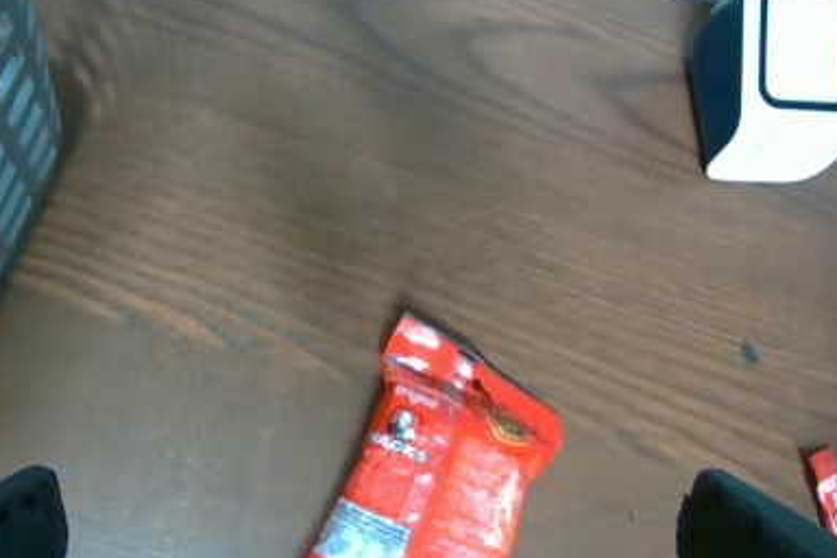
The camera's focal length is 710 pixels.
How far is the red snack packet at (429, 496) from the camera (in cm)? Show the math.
True size ≈ 9.1 cm
Opposite edges: (359, 467), (515, 533)
Size in the image = sqrt((515 - 359)^2 + (533 - 467)^2) = 169 px
Depth = focal length * true size / size in the image = 710 * 9.1 / 169 = 38.2 cm
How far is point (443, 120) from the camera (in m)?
0.48
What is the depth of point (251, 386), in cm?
40.8
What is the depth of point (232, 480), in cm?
39.1
